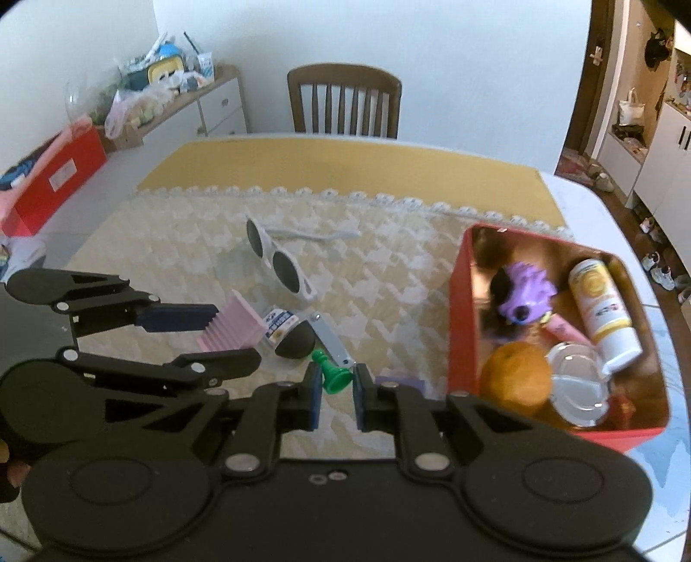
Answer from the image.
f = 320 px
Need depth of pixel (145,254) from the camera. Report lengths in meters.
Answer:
0.340 meters.
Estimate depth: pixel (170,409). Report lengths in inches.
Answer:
2.9 inches.
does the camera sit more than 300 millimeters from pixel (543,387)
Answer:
No.
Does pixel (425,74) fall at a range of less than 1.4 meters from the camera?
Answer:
Yes.
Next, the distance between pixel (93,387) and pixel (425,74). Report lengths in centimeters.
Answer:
119.2 centimeters.
